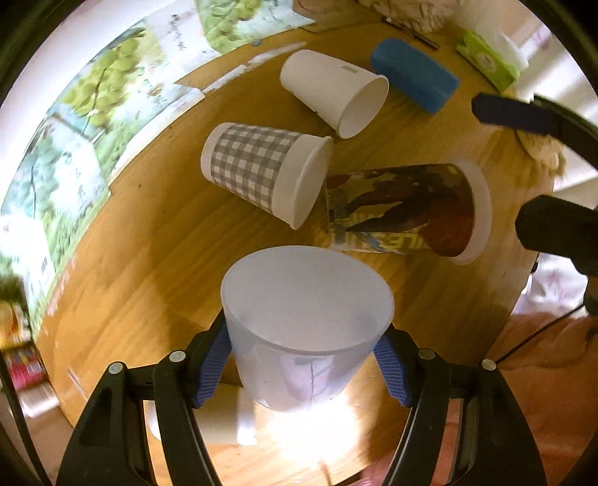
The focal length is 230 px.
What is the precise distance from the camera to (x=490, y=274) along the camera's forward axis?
8.08 inches

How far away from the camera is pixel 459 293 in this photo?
20.1 centimetres

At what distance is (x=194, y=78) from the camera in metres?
0.20

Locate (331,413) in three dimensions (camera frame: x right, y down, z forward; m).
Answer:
(0.031, 0.162, 0.184)

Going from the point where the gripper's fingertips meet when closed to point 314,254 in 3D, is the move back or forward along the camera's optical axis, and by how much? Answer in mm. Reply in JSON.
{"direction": "back", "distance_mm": 23}

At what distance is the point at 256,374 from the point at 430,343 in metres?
0.19

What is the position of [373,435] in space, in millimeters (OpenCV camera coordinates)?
(82, 206, 184)

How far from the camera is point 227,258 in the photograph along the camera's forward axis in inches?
7.55

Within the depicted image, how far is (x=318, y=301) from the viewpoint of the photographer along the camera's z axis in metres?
0.08

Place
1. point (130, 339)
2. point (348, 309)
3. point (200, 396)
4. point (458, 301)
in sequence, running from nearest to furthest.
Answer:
point (200, 396) < point (348, 309) < point (130, 339) < point (458, 301)

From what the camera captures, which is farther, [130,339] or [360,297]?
[130,339]

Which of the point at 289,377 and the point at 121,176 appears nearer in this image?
the point at 289,377

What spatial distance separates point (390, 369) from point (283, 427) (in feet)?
0.56

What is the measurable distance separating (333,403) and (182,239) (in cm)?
21.2

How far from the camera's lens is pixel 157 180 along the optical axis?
0.19 meters

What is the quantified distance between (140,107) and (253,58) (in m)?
0.16

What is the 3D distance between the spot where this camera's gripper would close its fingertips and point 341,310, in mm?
52

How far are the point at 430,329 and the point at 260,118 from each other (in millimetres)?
275

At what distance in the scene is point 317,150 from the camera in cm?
13.5

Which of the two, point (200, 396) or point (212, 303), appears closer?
point (200, 396)

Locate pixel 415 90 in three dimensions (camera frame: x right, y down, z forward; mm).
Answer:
(146, -200, 209)

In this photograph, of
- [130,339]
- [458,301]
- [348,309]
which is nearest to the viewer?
[348,309]

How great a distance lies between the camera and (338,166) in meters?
0.20

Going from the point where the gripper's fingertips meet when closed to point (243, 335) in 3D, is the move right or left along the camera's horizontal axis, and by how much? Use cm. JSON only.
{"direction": "left", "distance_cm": 2.0}

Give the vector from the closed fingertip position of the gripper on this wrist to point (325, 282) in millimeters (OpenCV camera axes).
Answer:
(11, -22, -37)

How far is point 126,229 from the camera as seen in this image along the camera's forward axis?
0.19m

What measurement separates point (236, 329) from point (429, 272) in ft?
0.64
